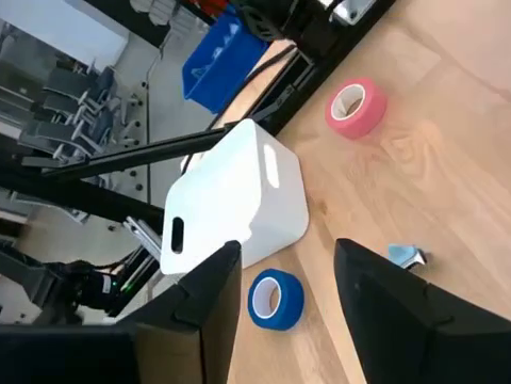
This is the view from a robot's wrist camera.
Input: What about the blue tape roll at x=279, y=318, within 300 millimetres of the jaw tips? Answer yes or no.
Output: Yes.
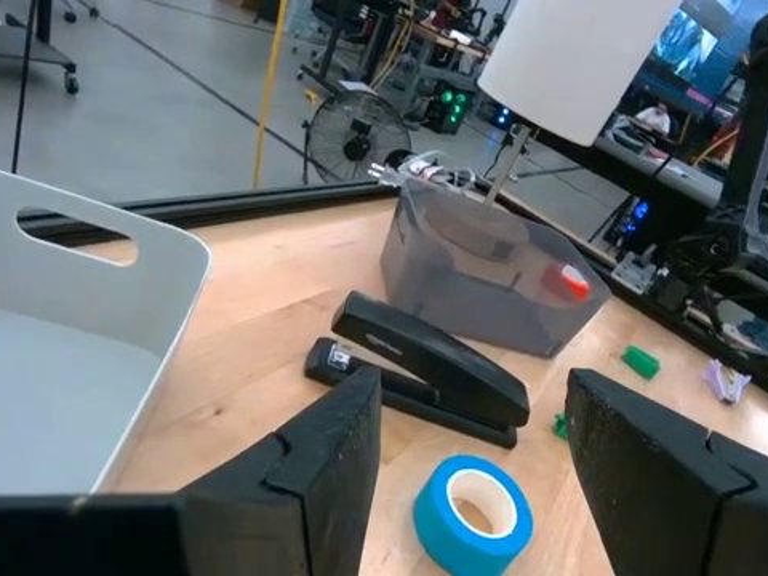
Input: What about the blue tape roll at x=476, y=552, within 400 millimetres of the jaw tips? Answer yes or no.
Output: Yes.
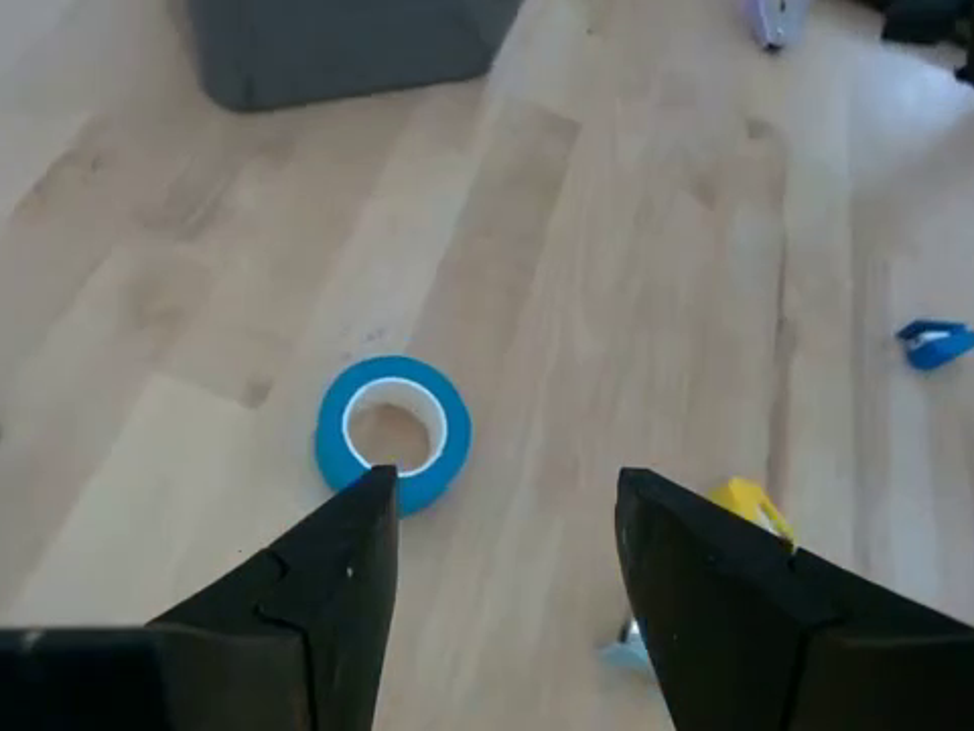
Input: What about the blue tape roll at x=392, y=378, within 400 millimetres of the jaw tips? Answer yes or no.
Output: Yes.
